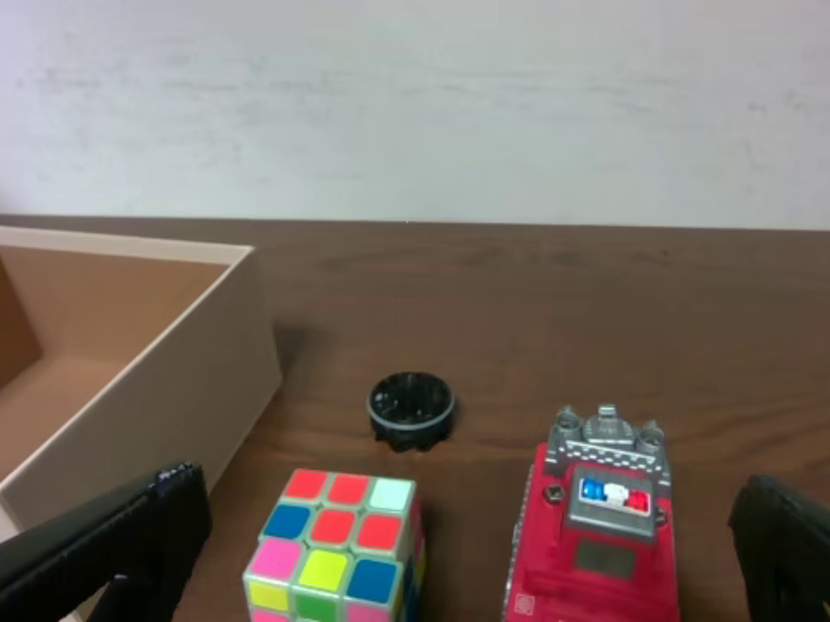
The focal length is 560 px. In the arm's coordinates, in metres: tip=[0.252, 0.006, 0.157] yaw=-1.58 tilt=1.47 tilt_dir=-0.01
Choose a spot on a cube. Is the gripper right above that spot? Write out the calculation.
Cube: pixel (332, 545)
Spot straight below the gripper: below the picture
Offset right in the picture ≈ -0.055 m
Offset up in the picture ≈ 0.073 m
Picture right, in the arm's axes = (cos(yaw), sin(yaw)) = (cos(-1.58), sin(-1.58)) = (-0.009, -1.000)
Picture up, in the arm's axes = (-sin(yaw), cos(yaw)) = (1.000, -0.009)
Move = offset right * picture right + offset up * picture up = -0.055 * (-0.009, -1.000) + 0.073 * (1.000, -0.009) = (0.073, 0.054) m
New position = tip + move = (0.252, 0.006) + (0.073, 0.054) = (0.325, 0.060) m
Length of the move = sqrt(0.073^2 + 0.054^2) = 0.091 m
Lined up (within 0.02 m)? 0.091 >= 0.02, so no
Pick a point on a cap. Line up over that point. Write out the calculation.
Cap: pixel (414, 406)
Spot straight below the gripper: below the picture
Offset right in the picture ≈ -0.038 m
Offset up in the picture ≈ 0.199 m
Picture right, in the arm's axes = (cos(yaw), sin(yaw)) = (cos(-1.58), sin(-1.58)) = (-0.009, -1.000)
Picture up, in the arm's axes = (-sin(yaw), cos(yaw)) = (1.000, -0.009)
Move = offset right * picture right + offset up * picture up = -0.038 * (-0.009, -1.000) + 0.199 * (1.000, -0.009) = (0.199, 0.036) m
New position = tip + move = (0.252, 0.006) + (0.199, 0.036) = (0.451, 0.042) m
Length of the move = sqrt(0.199^2 + 0.036^2) = 0.202 m
Lined up before moving (within 0.02 m)? 0.202 >= 0.02, so no
